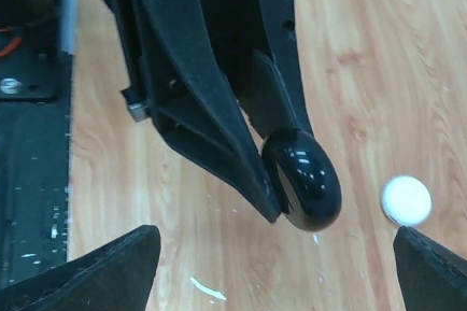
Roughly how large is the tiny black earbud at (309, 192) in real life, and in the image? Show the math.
True size ≈ 4.8 cm
Opposite edges: (285, 129), (323, 228)
Size in pixels = √((323 − 285)² + (228 − 129)²) = 106 px
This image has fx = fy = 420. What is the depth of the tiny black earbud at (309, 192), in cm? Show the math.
Depth = focal length × true size / size in pixels = 420 × 4.8 / 106 = 19.0 cm
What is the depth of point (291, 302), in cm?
36.5
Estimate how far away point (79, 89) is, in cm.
38.8
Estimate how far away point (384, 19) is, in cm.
49.9
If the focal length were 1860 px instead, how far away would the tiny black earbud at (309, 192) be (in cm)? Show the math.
Depth = focal length × true size / size in pixels = 1860 × 4.8 / 106 = 84.2 cm
